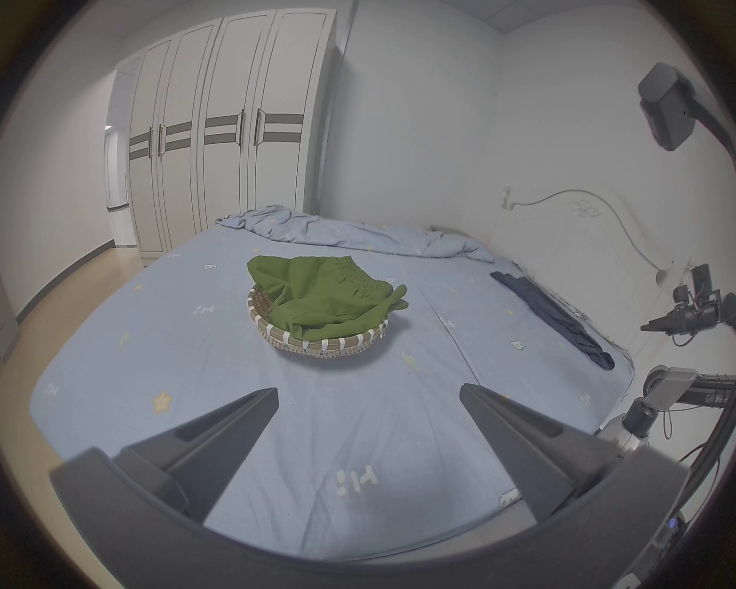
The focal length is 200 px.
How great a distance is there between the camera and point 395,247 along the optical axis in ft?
3.12

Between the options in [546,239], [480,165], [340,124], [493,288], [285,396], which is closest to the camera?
[285,396]

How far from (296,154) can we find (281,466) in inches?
56.97

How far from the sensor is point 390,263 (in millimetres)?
816

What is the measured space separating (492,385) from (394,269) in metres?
0.53

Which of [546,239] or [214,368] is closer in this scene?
[214,368]

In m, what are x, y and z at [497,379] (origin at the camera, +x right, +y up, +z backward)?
(0.279, -0.184, -0.361)

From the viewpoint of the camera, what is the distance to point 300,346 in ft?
0.89

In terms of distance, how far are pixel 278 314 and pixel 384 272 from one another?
1.596ft

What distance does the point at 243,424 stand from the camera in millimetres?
62

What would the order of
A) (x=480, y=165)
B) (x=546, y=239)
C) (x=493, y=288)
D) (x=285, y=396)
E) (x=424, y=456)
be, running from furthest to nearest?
(x=480, y=165), (x=546, y=239), (x=493, y=288), (x=285, y=396), (x=424, y=456)

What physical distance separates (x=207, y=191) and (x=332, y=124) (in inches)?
44.67

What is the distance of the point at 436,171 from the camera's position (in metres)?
1.67

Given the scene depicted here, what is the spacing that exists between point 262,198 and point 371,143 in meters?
1.05

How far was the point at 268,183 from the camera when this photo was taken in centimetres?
112.5

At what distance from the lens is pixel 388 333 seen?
441 millimetres

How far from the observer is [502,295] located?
0.76 m

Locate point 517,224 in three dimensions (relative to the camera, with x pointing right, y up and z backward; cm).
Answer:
(112.8, 52.6, -122.9)

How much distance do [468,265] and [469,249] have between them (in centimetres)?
18.2

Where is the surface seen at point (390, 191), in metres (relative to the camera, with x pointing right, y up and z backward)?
(0.208, 0.967, -1.739)

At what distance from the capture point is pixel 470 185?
177.3 cm

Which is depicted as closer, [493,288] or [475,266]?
[493,288]
